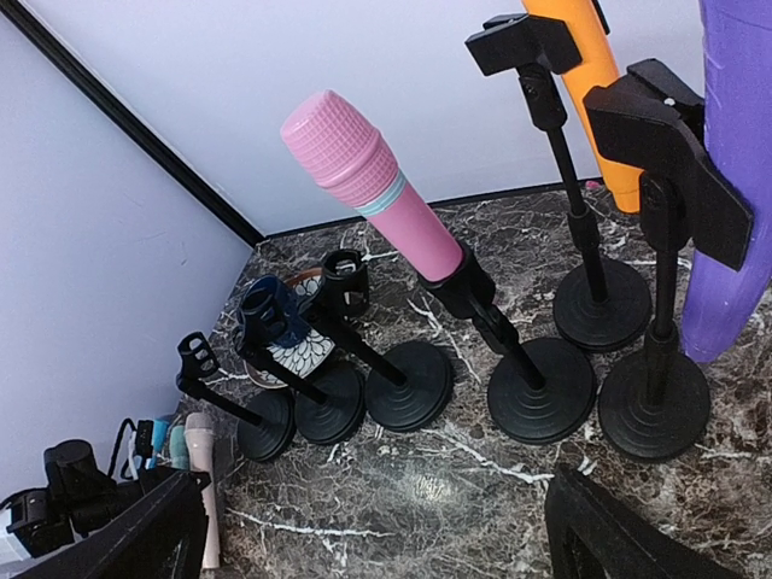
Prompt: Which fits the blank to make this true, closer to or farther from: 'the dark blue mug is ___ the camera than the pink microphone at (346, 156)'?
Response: farther from

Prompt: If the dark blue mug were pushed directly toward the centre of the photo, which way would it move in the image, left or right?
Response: right

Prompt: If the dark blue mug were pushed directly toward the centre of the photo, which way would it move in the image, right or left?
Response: right

